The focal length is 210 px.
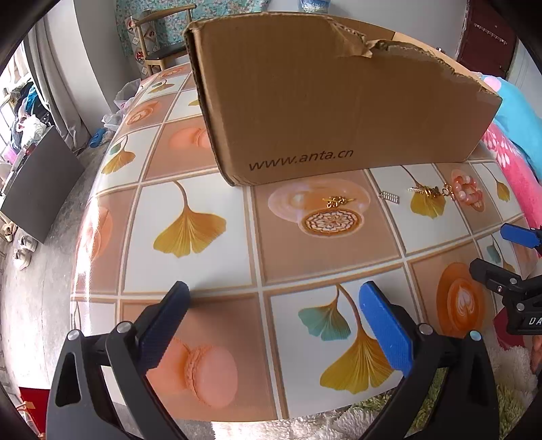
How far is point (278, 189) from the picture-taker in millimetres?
147

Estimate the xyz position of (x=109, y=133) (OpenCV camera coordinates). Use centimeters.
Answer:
(-107.3, -63.1, 96.4)

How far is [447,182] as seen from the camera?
0.153 metres

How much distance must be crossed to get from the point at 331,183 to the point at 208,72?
0.373 feet

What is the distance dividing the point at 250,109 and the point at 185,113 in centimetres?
16.9

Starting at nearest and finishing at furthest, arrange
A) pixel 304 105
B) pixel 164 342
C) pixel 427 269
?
pixel 164 342 → pixel 304 105 → pixel 427 269

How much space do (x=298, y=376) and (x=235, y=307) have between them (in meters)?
0.052

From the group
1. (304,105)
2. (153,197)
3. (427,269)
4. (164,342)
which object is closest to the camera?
(164,342)

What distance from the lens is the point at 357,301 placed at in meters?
0.108

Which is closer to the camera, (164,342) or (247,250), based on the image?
(164,342)

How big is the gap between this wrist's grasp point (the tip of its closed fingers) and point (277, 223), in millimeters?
39

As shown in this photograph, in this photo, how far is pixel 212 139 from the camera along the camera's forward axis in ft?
0.344

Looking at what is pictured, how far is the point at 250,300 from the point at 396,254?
0.100 meters

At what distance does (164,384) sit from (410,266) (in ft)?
0.565

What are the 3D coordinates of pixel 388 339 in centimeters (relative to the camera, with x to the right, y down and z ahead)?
(5.1, 4.9, 7.2)

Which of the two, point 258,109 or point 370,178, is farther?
point 370,178

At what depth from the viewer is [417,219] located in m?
0.134

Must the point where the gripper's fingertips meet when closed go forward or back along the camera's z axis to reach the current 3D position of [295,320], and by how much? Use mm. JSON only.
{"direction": "back", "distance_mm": 26}

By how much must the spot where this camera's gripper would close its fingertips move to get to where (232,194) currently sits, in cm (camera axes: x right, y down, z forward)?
(-2.7, -5.9, 1.6)

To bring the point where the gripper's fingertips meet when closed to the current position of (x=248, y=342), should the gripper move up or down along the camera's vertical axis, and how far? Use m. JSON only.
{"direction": "down", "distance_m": 0.026}

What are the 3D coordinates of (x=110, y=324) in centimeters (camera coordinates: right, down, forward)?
(-10.7, 6.4, 9.8)

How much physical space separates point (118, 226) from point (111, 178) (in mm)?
67

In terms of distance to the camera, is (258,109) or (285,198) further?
(285,198)

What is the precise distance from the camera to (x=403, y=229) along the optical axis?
5.13 inches

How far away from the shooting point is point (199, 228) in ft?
0.435

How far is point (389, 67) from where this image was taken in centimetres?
7.3

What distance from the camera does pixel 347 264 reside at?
120 mm
